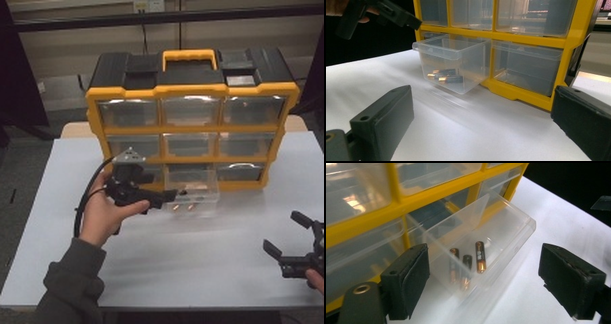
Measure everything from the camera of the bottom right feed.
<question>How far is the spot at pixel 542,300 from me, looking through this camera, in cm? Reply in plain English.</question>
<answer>The distance between the lens and the spot at pixel 542,300 is 24.1 centimeters.</answer>
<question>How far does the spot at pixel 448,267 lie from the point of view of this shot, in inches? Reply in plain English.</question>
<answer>The distance from the camera to the spot at pixel 448,267 is 6.1 inches.</answer>
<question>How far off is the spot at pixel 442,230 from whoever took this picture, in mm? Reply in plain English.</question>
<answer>The camera sees the spot at pixel 442,230 at a depth of 176 millimeters.</answer>
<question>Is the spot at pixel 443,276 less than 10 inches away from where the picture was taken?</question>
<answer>Yep</answer>
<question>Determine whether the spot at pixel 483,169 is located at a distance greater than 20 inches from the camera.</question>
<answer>Nope</answer>
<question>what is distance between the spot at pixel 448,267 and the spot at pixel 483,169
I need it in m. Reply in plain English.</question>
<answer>The segment joining the spot at pixel 448,267 and the spot at pixel 483,169 has a length of 0.136 meters.</answer>
